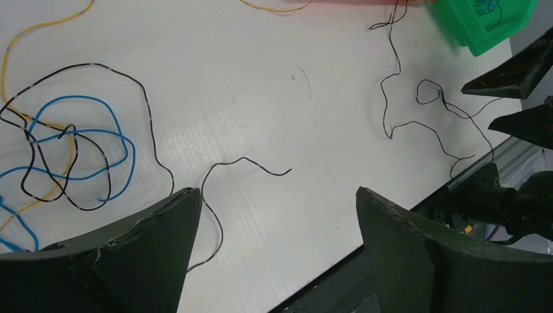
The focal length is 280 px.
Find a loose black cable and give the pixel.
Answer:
(202, 194)

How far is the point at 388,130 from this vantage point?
0.398 metres

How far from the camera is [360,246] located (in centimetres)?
38.1

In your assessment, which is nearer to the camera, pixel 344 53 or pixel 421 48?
pixel 344 53

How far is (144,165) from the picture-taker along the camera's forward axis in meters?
0.259

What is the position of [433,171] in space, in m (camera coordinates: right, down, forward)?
(0.253, 0.018, 0.444)

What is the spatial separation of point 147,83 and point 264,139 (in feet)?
0.421

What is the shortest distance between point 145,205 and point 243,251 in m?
0.111

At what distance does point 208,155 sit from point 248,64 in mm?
107

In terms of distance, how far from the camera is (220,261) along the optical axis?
11.48 inches

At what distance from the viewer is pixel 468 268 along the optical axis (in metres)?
0.059

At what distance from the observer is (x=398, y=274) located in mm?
94

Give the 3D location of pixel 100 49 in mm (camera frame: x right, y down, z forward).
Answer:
(-152, -96, 242)

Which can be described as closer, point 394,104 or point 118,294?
point 118,294

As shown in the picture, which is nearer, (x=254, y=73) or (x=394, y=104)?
(x=254, y=73)

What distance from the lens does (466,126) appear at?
48.4 centimetres

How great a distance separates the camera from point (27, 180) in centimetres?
22.1

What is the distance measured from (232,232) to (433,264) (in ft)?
0.807
